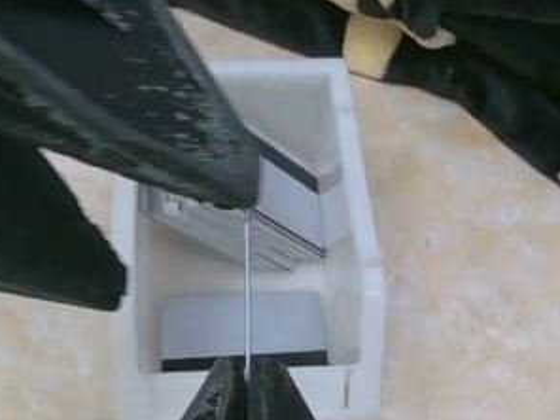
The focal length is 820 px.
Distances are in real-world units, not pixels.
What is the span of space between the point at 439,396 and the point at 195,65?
315 mm

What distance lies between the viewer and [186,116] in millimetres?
138

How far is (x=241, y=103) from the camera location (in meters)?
0.431

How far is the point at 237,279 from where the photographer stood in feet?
1.455

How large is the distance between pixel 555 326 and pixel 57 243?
1.108 feet

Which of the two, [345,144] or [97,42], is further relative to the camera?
[345,144]

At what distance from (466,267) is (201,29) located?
0.767ft

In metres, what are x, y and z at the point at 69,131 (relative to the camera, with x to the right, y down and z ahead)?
(-0.032, -0.012, 0.123)

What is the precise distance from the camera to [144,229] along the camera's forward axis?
42.7 centimetres

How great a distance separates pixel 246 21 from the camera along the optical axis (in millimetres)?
541

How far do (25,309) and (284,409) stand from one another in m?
0.342

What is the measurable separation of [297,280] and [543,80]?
19.6cm

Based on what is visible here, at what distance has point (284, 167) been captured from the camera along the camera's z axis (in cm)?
44.2

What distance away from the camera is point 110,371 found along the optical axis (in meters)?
0.411

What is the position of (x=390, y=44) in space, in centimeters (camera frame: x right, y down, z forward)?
(6.9, -10.4, 52.5)

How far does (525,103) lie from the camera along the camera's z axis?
20.10 inches

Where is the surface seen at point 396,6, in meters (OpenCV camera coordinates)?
(0.068, -0.118, 0.487)

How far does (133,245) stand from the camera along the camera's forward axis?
406mm

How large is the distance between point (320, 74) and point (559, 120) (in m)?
0.170
